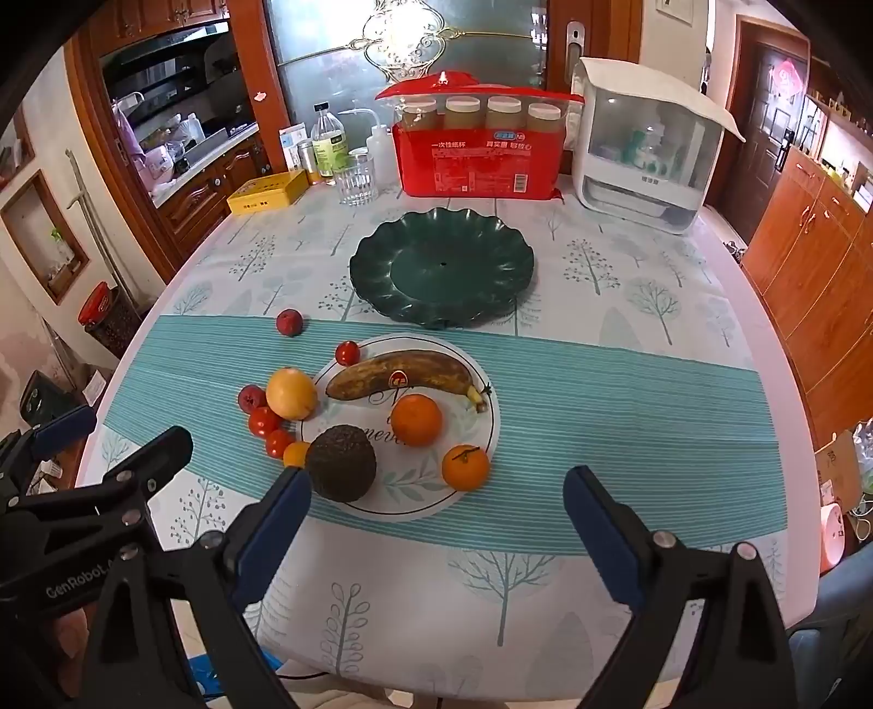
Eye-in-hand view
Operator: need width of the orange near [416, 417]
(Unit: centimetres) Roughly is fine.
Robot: 5 cm
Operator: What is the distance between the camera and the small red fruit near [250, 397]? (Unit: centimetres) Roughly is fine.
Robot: 31 cm
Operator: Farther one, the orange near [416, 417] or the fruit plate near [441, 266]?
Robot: the fruit plate
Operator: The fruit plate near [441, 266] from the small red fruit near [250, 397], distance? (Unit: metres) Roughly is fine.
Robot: 0.29 m
